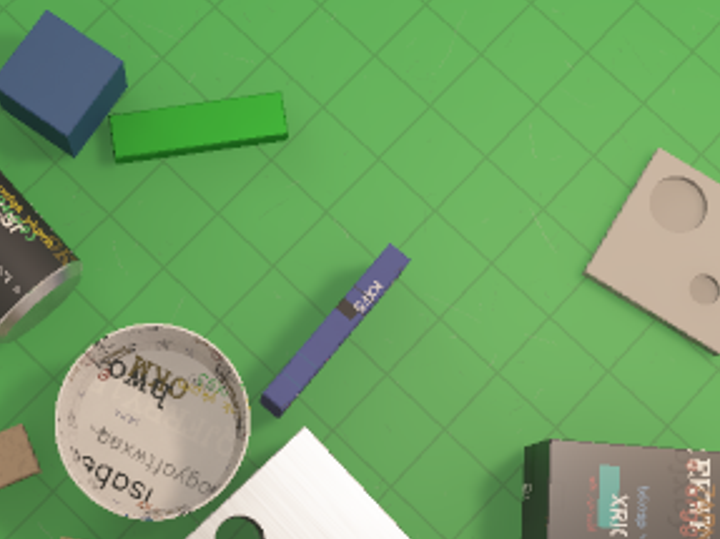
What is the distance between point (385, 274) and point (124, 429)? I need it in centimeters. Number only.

14

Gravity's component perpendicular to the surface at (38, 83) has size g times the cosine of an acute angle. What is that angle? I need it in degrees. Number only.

0

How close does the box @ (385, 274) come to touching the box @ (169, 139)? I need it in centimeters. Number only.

7

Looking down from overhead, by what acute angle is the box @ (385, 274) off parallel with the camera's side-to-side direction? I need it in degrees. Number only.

50

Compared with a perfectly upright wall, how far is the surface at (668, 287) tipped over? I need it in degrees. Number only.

90

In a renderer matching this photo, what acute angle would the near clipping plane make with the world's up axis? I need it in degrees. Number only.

79

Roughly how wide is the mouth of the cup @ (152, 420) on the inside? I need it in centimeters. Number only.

8

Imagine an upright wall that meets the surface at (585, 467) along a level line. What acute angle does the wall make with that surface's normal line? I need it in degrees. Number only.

0

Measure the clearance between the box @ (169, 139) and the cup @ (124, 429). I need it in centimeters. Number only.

9

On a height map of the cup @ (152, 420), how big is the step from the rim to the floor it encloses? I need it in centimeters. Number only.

5

